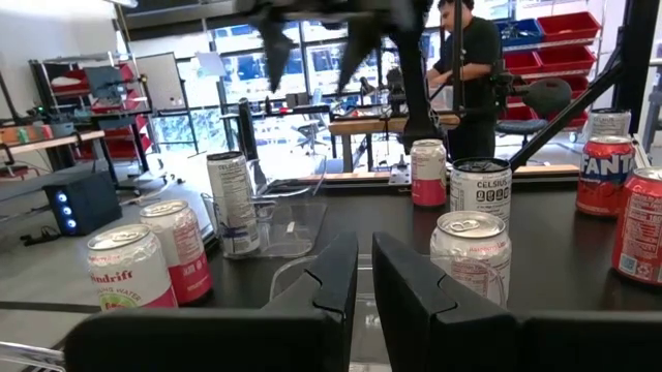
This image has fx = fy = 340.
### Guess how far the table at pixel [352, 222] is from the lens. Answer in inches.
25.7 in, roughly.

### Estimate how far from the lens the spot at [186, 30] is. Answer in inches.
It's about 179.1 in away.

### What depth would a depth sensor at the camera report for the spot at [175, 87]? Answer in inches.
Maybe 181.0 in.

